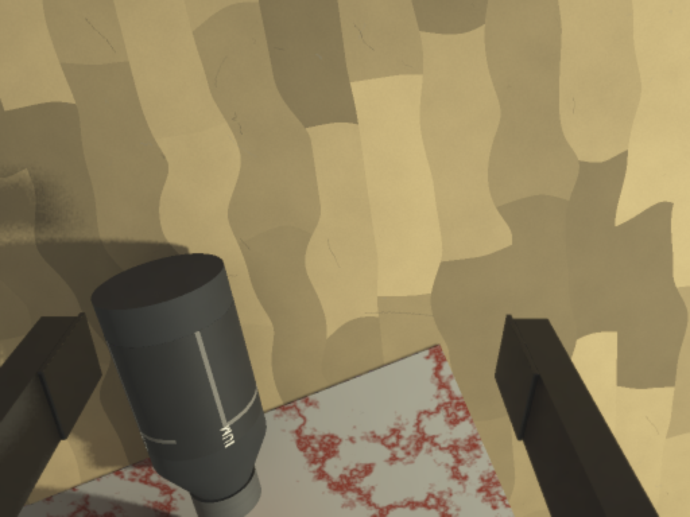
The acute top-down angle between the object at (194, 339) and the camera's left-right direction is 81 degrees.
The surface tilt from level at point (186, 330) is 30 degrees.
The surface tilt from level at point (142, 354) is 10 degrees.
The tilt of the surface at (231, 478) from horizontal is 41 degrees.
